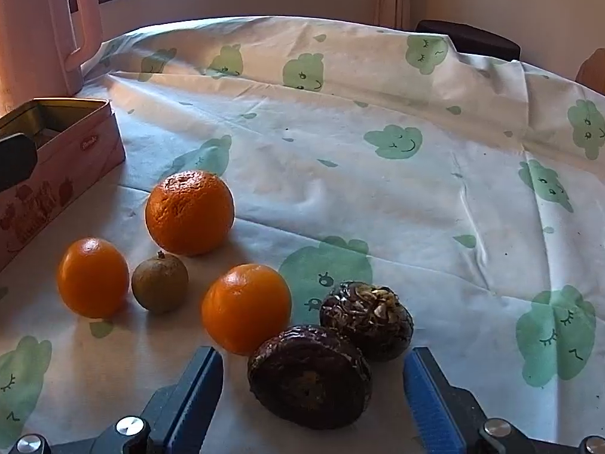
How wide does the dark wrinkled fruit seen at column 308, row 375 measure, in cm? 4.0 centimeters
The pink tin box seen at column 75, row 136 and the tangerine seen at column 245, row 308: which is further from the camera? The pink tin box
